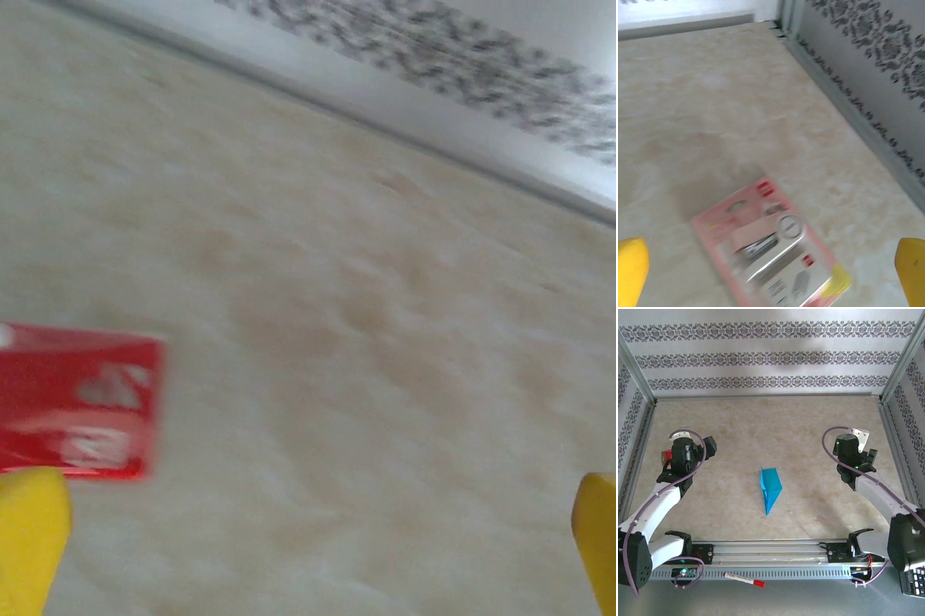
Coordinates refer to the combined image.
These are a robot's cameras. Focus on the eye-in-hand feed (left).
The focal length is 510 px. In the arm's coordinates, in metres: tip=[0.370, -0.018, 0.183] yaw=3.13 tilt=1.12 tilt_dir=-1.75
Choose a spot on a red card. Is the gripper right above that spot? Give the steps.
Red card: at (32, 413)
Spot straight below the gripper: (196, 601)
Gap right in the image ~ -0.089 m
Gap up in the image ~ 0.074 m
Image right, in the arm's axes = (cos(yaw), sin(yaw)) = (cos(3.13), sin(3.13)) = (-1.000, 0.012)
Image up, in the arm's axes = (-sin(yaw), cos(yaw)) = (-0.012, -1.000)
Move = gap right * image right + gap up * image up = -0.089 * (-1.000, 0.012) + 0.074 * (-0.012, -1.000) = (0.088, -0.075) m
Goal = tip + move = (0.370, -0.018) + (0.088, -0.075) = (0.458, -0.093) m
Distance to move = sqrt(0.088**2 + (-0.075)**2) = 0.116 m
Lined up (within 0.02 m)? 0.116 >= 0.02, so no
